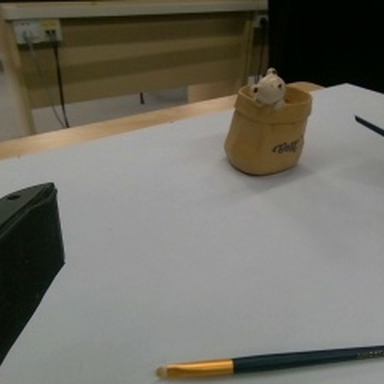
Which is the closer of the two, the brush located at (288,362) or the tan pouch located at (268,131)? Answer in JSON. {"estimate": "brush"}
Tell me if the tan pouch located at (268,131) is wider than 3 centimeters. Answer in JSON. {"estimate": true}
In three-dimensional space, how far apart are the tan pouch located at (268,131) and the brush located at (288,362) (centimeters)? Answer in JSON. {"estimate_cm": 21.4}
